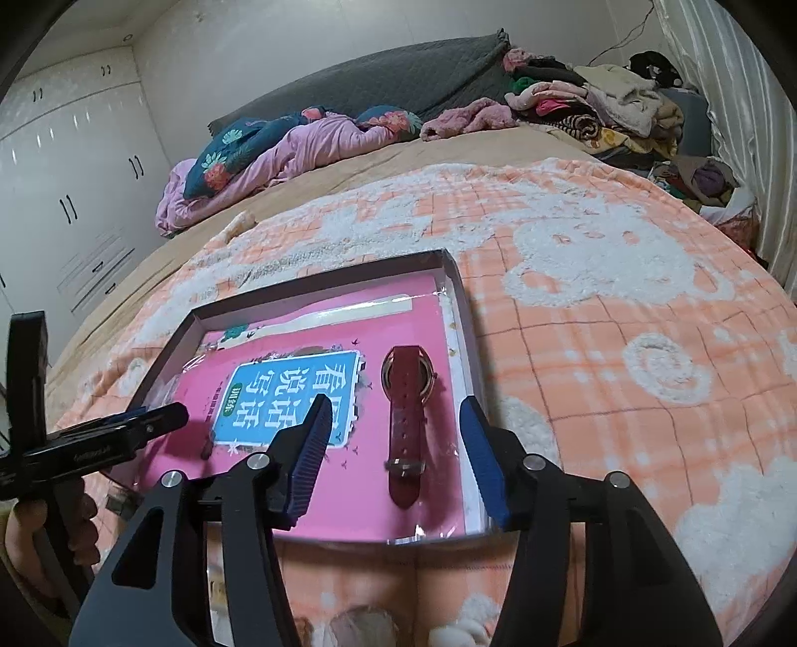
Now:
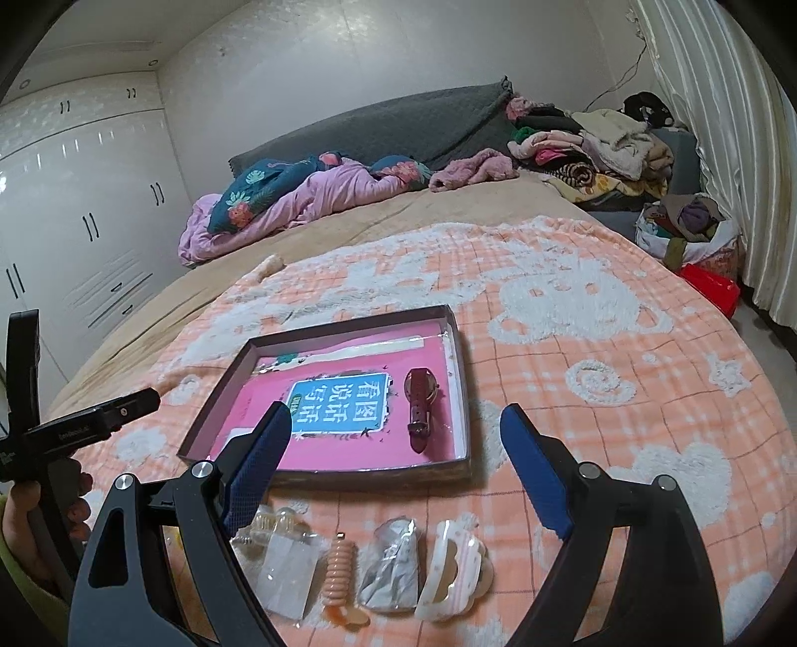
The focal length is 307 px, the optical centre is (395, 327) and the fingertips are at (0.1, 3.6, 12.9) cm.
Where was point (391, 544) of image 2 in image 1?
out of view
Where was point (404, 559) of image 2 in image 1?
out of view
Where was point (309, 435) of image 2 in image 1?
[245, 448]
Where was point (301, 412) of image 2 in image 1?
[239, 412]
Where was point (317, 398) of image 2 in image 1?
[260, 390]
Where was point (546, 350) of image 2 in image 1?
[592, 316]
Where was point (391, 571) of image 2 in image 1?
out of view
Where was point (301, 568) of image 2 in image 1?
out of view
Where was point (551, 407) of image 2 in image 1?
[614, 412]
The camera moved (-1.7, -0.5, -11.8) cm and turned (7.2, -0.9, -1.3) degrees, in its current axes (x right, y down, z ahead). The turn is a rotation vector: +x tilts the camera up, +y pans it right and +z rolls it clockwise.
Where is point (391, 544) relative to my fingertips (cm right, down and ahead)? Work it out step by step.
In image 1: out of view, so can't triangulate
Depth by eye: about 17.3 cm
Right of the camera: about -0.3 cm
Down from the camera: about 15.0 cm
From the fingertips = (right, down, depth) - fingertips = (-0.3, 15.0, 17.3) - (0.1, 3.6, 12.9) = (-0.4, 11.4, 4.4) cm
Between the fingers? no
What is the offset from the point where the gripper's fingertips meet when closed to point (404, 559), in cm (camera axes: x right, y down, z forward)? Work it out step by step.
In image 1: out of view, so can't triangulate
Depth by eye: about 16.3 cm
Right of the camera: about 0.6 cm
Down from the camera: about 15.6 cm
From the fingertips = (right, down, depth) - fingertips = (0.6, 15.6, 16.3) - (0.1, 3.6, 12.9) = (0.5, 12.0, 3.4) cm
Between the fingers? no
